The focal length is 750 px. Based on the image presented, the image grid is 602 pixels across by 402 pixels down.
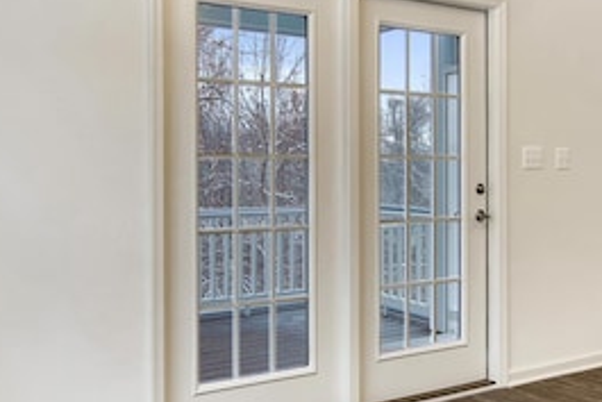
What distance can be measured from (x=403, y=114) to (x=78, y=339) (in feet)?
5.84

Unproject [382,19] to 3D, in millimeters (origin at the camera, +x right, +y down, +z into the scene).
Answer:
(387, -853, 3481)

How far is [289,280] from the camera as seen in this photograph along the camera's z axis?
329cm

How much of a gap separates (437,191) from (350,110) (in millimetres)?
700

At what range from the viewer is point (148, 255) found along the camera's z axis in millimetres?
2872

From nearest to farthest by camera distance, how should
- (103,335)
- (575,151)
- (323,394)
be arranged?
(103,335)
(323,394)
(575,151)

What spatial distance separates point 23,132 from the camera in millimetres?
2641

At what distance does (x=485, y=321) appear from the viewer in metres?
3.88

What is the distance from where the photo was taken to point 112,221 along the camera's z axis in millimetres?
2808

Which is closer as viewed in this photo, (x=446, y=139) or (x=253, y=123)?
(x=253, y=123)

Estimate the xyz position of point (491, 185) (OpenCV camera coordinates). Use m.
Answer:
(0.99, -0.08, 3.82)

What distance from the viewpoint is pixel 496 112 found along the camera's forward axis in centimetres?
379

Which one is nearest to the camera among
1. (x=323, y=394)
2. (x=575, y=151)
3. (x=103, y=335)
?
(x=103, y=335)

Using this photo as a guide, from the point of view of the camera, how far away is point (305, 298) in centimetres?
333

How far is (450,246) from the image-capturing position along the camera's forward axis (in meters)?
3.78

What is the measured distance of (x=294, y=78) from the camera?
128 inches

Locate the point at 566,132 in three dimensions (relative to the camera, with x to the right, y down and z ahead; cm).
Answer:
(147, -38, 408)

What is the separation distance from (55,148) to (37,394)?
868 mm

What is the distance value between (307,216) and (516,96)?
1.38 meters

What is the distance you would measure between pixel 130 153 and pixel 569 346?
2677mm

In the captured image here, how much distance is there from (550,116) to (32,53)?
8.77 ft
